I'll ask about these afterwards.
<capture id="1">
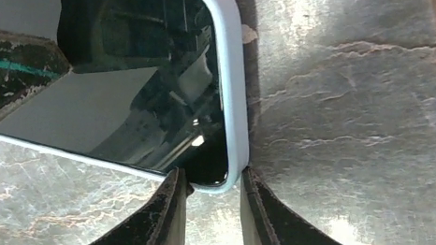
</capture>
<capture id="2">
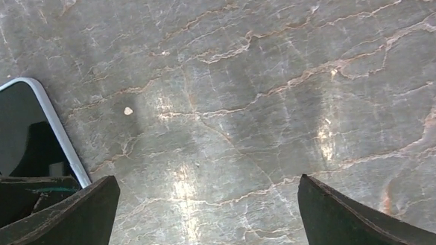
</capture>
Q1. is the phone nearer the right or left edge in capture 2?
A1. Left

